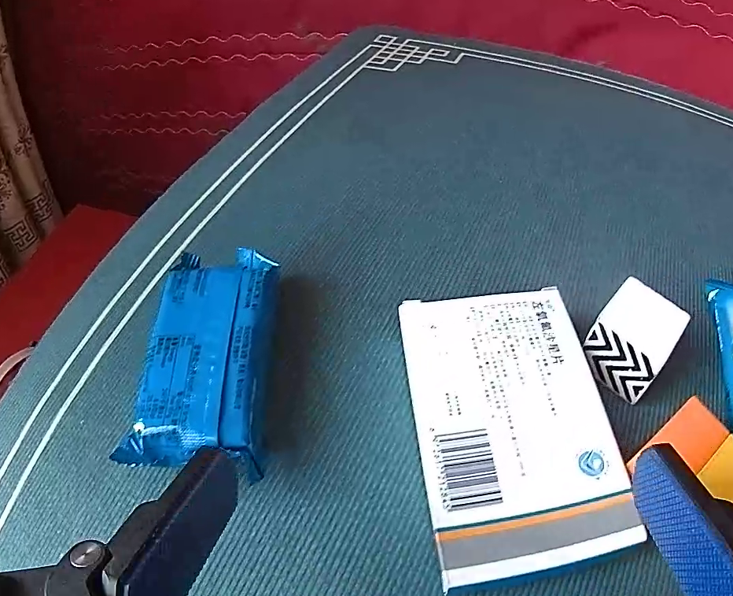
### How much distance separates the camera from the flat white carton located at (508, 431)?
A) 0.057 m B) 0.091 m C) 0.144 m
C) 0.144 m

### Which one is closer to the lens, the spot at (663, 289) or the spot at (169, 8), in this image?
A) the spot at (169, 8) B) the spot at (663, 289)
B) the spot at (663, 289)

### Looking at this photo, what's the depth of the spot at (620, 108)?
A) 1.522 m B) 0.318 m C) 0.903 m D) 0.536 m
B) 0.318 m

